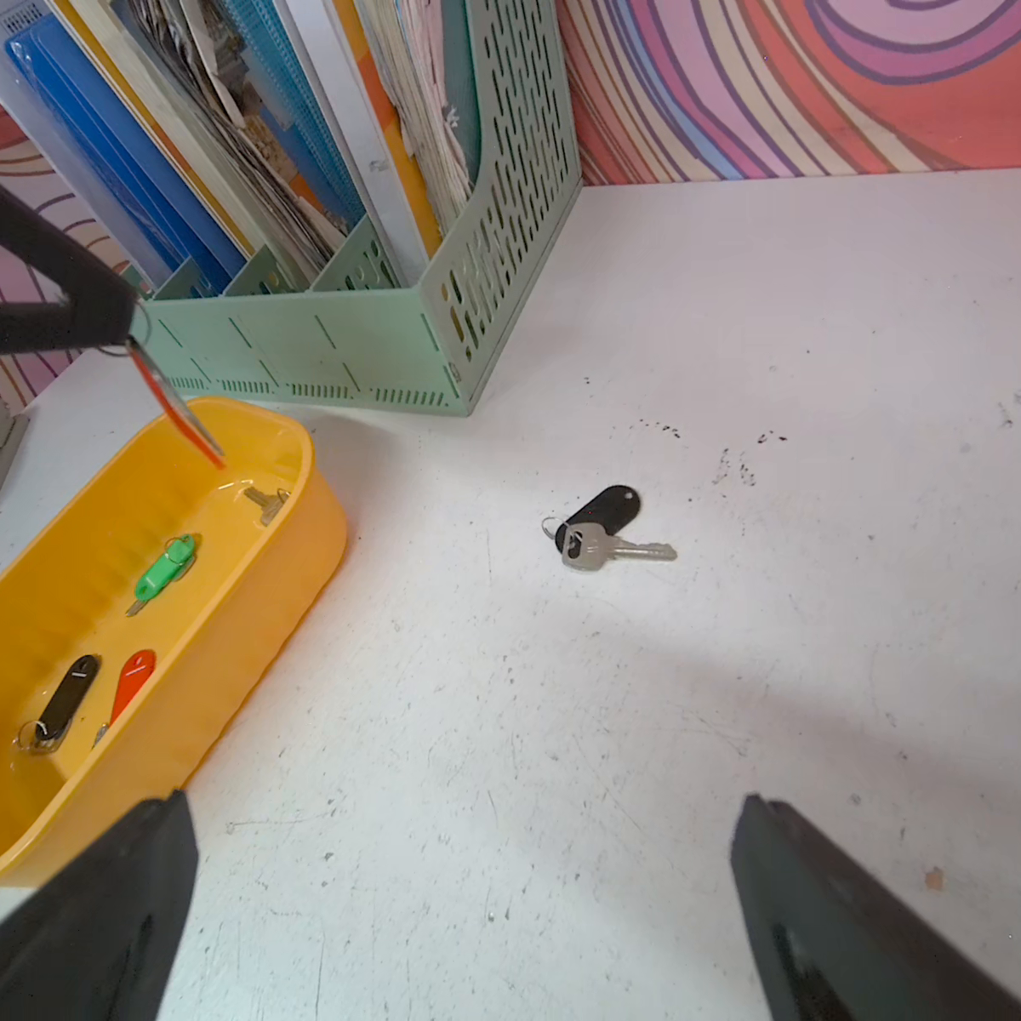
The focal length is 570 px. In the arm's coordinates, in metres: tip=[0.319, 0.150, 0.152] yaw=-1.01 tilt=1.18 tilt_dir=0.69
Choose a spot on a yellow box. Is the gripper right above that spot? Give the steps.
Yellow box: pixel (268, 610)
Where the gripper would land: (591, 938)
Gap right in the picture ≈ -0.145 m
Gap up in the picture ≈ 0.129 m
Picture right, in the arm's axes = (cos(yaw), sin(yaw)) = (cos(-1.01), sin(-1.01)) = (0.532, -0.847)
Picture up, in the arm's axes = (-sin(yaw), cos(yaw)) = (0.847, 0.532)
Move = gap right * picture right + gap up * picture up = -0.145 * (0.532, -0.847) + 0.129 * (0.847, 0.532) = (0.032, 0.191) m
Target = tip + move = (0.319, 0.150) + (0.032, 0.191) = (0.351, 0.341) m
Distance to move = sqrt(0.032^2 + 0.191^2) = 0.194 m
Lined up (within 0.02 m)? 0.194 >= 0.02, so no
